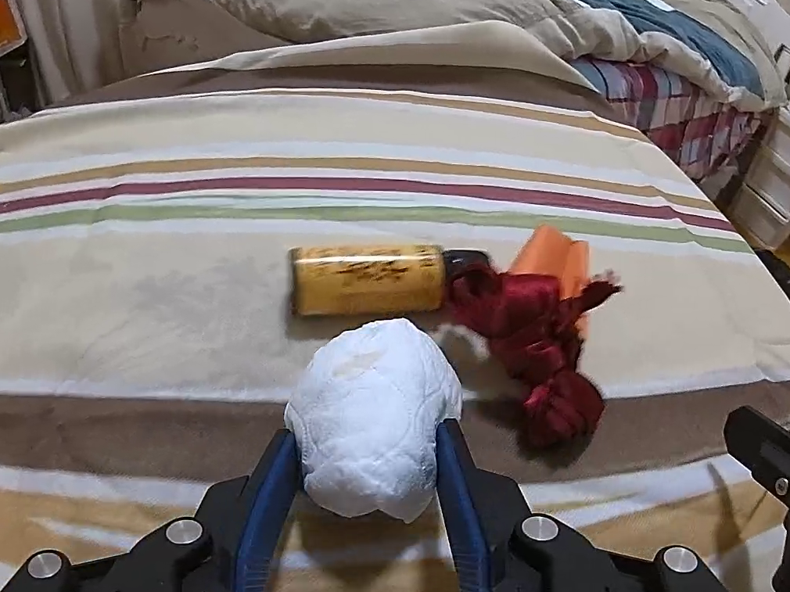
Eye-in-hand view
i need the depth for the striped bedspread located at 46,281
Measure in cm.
It's about 16.9 cm away.
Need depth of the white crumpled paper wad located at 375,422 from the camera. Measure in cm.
It's 10.3 cm away.
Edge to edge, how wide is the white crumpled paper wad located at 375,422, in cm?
That'd be about 3.6 cm.
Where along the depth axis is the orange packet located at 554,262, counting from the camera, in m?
It's roughly 0.165 m from the lens.
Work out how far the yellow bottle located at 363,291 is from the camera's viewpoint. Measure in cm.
15.3 cm or so.
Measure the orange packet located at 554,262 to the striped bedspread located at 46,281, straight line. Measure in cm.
Straight line: 20.2 cm.
